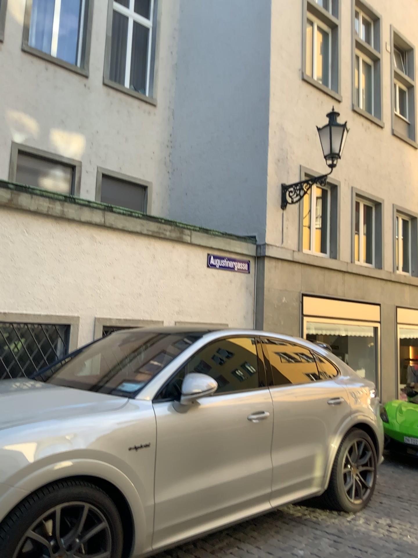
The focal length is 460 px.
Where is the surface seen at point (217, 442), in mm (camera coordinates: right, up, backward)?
(65, -1153, -3154)

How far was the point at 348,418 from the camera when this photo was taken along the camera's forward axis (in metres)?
4.26

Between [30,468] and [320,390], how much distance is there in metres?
2.58

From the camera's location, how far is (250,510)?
330 centimetres

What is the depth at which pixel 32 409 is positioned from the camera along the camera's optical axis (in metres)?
2.65

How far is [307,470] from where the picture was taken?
3801 millimetres

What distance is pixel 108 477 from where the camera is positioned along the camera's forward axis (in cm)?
253

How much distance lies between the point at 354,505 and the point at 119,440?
105 inches

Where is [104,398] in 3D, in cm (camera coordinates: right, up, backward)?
(-65, -79, -291)

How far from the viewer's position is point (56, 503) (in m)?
2.33

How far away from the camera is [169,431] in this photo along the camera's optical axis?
2.88 metres

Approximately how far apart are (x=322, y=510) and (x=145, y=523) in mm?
2139

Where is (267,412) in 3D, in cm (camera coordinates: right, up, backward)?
(45, -106, -353)

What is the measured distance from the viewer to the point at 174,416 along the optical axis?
9.63ft

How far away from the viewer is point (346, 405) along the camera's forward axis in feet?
13.9
